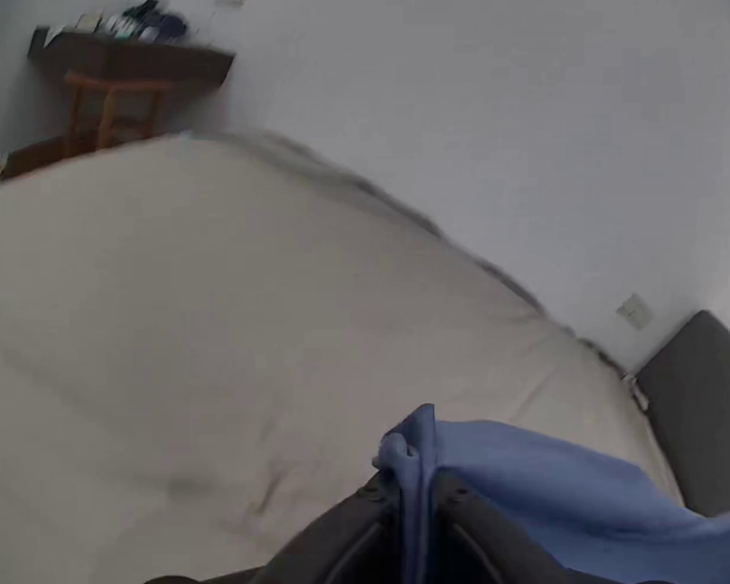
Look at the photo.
Nearer to camera: the surface at (296,99), or the surface at (212,135)? Answer in a sentence.

Of the surface at (296,99) and the surface at (212,135), the lower depth value goes to the surface at (212,135).

From the viewpoint of this shot, is the surface at (258,193) under 50 centimeters away? (Y/N)

N

the depth at the surface at (511,376), in centimeters? Answer in a sentence.

From the lens, the surface at (511,376) is about 69.9 centimeters away.

The surface at (619,438) nearer to the lens than the surface at (217,82)? (Y/N)

Y

Give me the depth of the surface at (447,179). Measure in centimeters. Answer in a sentence.

In camera coordinates, the surface at (447,179) has a depth of 115.6 centimeters.

